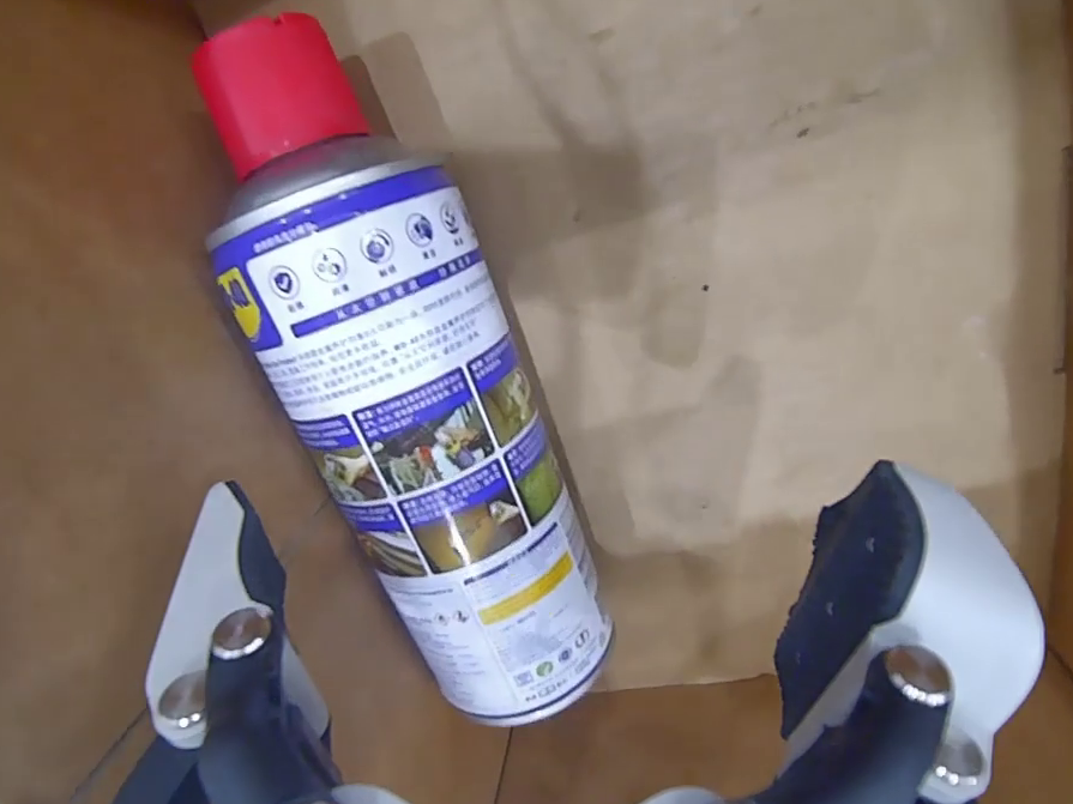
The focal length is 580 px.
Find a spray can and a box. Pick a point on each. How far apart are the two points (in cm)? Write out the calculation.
Spray can: at (399, 398), depth ~ 13.1 cm
Box: at (820, 144), depth ~ 14.7 cm
Difference across the image ~ 12.8 cm
Depth difference = 14.7 - 13.1 = 1.6 cm
Straight-line distance = sqrt(difference across the image**2 + depth difference**2) = sqrt(12.8**2 + 1.6**2) = 12.9 cm
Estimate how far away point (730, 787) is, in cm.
20.4
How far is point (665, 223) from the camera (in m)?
0.16
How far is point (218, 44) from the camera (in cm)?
11.5
